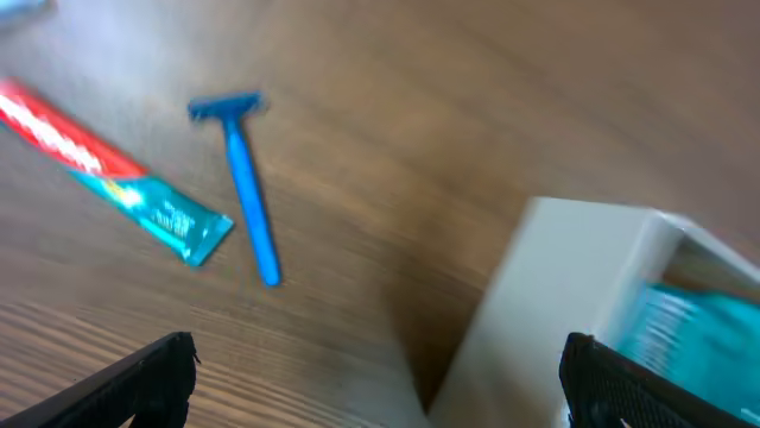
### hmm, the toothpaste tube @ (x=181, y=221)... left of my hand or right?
Left

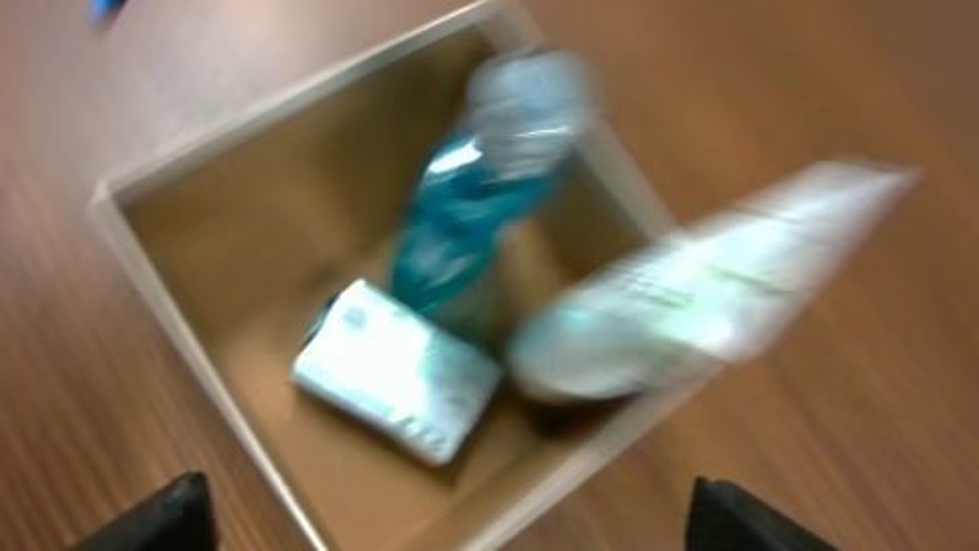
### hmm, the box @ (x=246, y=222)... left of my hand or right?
Left

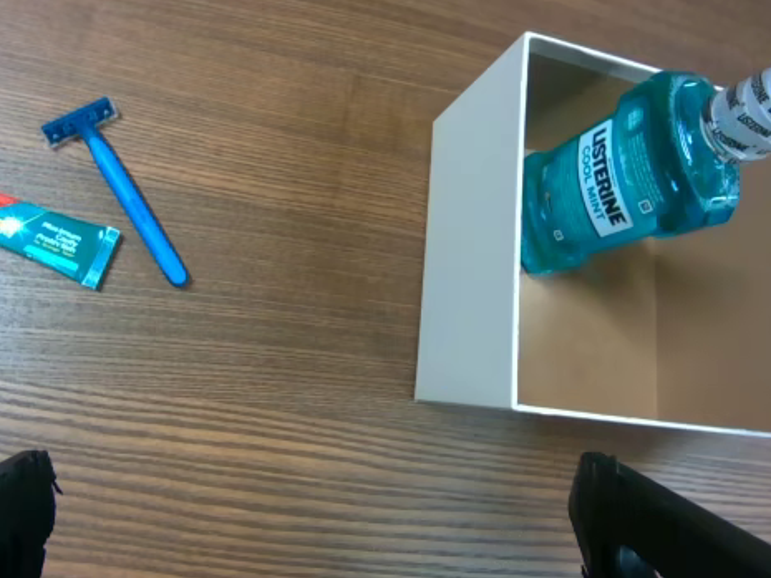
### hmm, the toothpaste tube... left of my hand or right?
Left

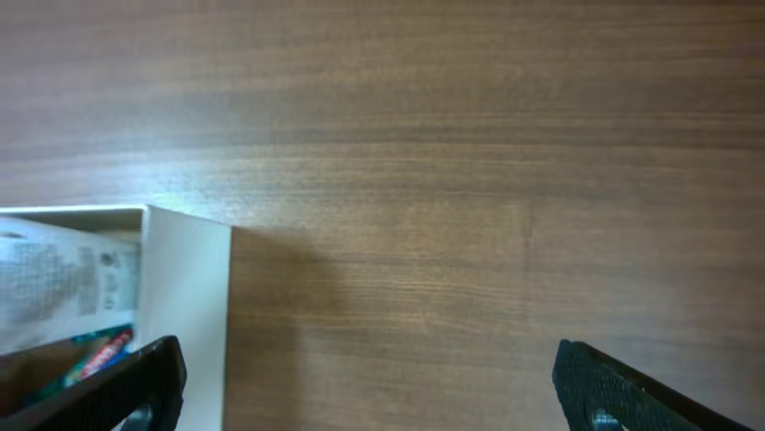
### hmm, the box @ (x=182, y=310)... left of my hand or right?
Left

